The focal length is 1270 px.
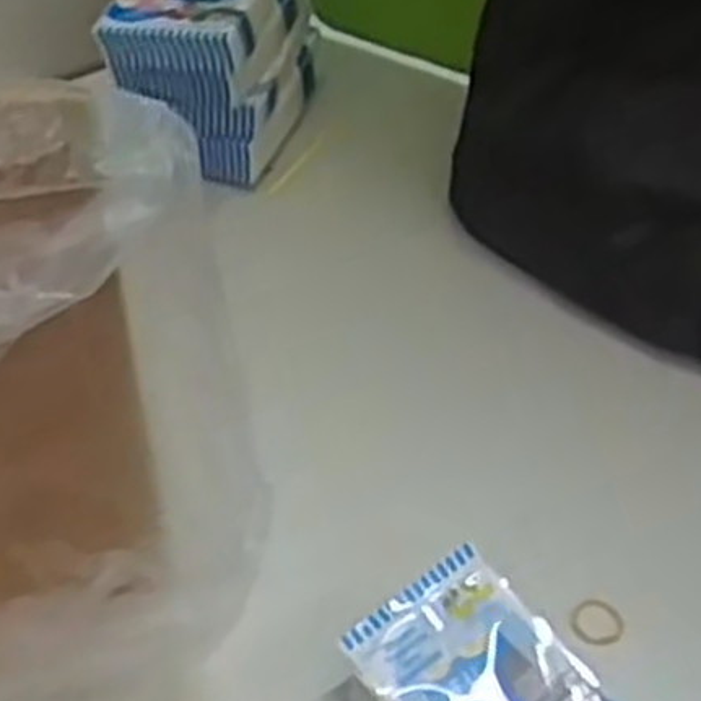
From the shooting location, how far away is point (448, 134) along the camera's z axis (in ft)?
2.13

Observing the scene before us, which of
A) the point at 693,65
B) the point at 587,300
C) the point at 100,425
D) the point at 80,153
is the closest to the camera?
the point at 80,153

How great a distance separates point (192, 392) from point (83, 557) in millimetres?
298

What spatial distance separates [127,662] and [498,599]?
0.14 metres

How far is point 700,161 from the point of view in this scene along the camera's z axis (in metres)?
0.59

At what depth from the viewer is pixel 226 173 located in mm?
659

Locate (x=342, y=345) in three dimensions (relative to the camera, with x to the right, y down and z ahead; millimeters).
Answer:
(-4, -3, 696)

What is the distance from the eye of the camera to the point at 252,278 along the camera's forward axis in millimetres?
682

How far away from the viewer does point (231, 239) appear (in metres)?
0.68

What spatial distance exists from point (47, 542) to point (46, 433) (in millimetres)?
47

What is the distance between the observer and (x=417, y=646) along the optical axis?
47.4 cm

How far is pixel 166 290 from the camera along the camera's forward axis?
680 millimetres

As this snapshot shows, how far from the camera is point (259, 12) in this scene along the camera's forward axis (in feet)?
2.09

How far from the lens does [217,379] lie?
695 millimetres

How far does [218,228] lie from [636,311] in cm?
22.2

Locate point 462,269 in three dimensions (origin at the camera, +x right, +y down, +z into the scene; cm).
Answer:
(6.0, -4.3, 67.2)

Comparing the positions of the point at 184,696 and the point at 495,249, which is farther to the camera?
the point at 495,249

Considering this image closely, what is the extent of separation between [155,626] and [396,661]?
9.3 centimetres

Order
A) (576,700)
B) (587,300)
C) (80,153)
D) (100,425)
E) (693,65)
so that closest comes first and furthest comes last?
(80,153)
(100,425)
(576,700)
(693,65)
(587,300)

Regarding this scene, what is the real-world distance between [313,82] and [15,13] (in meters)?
0.17

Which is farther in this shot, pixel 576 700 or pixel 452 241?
pixel 452 241

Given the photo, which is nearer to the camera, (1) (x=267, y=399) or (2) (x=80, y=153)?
(2) (x=80, y=153)

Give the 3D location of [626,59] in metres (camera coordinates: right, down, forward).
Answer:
(0.132, -0.139, 0.606)
